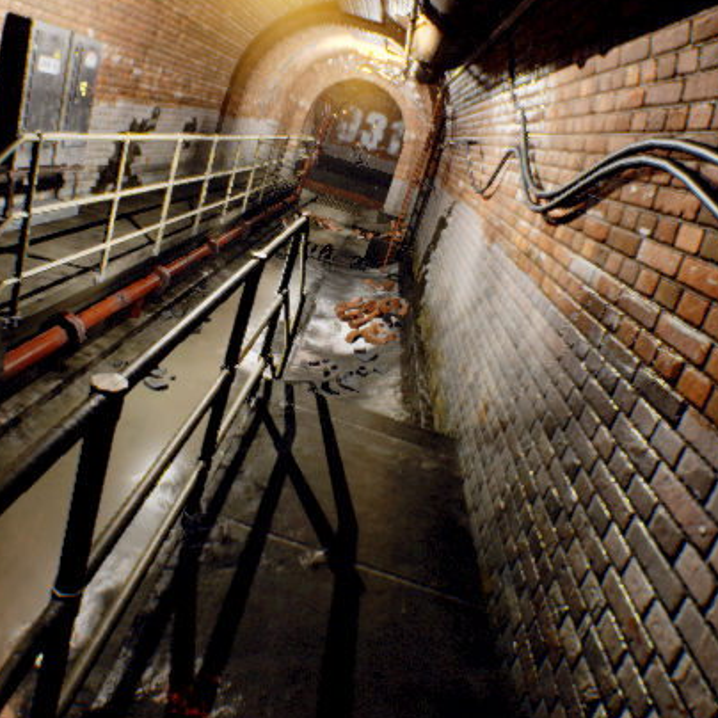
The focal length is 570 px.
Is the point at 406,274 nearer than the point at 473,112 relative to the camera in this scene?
No

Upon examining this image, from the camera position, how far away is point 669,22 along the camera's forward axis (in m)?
1.99

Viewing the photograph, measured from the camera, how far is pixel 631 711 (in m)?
1.64

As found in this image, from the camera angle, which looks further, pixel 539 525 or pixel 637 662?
pixel 539 525

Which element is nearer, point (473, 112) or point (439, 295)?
point (439, 295)

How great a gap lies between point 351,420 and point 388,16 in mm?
8815

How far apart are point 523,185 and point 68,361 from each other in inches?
163

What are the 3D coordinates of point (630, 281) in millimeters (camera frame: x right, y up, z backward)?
(990, 298, -2154)

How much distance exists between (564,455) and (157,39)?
741 centimetres

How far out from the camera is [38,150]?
3.31 m

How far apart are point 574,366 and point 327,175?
28.8 m

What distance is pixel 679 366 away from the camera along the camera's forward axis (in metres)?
1.75

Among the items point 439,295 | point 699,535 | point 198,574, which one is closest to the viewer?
point 699,535

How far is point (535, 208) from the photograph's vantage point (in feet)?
10.5

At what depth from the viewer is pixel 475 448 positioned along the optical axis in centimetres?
358

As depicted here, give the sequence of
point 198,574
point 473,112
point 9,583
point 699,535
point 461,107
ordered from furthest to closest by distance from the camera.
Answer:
1. point 461,107
2. point 473,112
3. point 9,583
4. point 198,574
5. point 699,535

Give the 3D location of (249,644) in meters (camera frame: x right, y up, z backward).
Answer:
(-0.41, -1.02, -2.19)

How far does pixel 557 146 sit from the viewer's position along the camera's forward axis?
132 inches

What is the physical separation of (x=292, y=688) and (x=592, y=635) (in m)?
1.00

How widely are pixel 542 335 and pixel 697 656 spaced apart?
1697 millimetres

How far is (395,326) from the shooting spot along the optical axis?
7.80 metres

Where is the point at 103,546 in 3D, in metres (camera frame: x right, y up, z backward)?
(-0.62, -0.44, -1.40)

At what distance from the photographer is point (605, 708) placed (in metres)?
1.75
